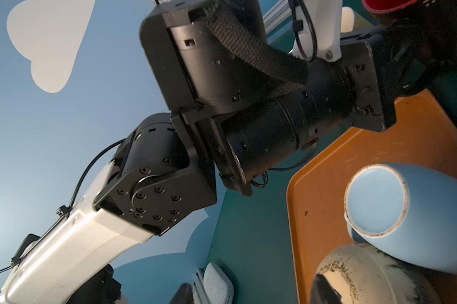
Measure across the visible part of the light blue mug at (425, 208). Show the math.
Physical span ≈ 7.1 cm
Opposite edges: (408, 262), (438, 172)
Apparent span = √((438 − 408)² + (262 − 172)²) = 95 px
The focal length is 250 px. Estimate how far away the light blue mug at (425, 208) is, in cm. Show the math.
Distance = focal length × physical span / apparent span = 250 × 7.1 / 95 = 18.7 cm
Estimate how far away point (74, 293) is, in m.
0.298
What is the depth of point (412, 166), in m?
0.201
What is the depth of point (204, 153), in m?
0.169
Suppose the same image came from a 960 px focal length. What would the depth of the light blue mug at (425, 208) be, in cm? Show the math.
Distance = focal length × physical span / apparent span = 960 × 7.1 / 95 = 71.7 cm
